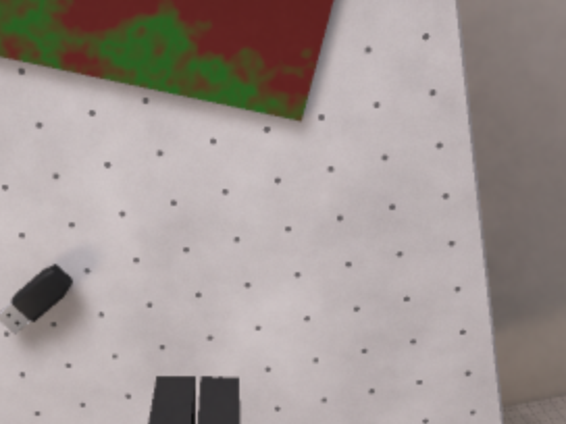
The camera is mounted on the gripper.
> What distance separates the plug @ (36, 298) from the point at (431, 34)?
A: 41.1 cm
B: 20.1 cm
B
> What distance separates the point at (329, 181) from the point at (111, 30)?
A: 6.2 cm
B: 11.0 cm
B
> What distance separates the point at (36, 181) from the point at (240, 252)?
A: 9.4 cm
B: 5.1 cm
A
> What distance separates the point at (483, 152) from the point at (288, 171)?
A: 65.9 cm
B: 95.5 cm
B
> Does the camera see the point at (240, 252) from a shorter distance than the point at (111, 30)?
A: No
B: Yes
A
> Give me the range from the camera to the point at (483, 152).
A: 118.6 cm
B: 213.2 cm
A
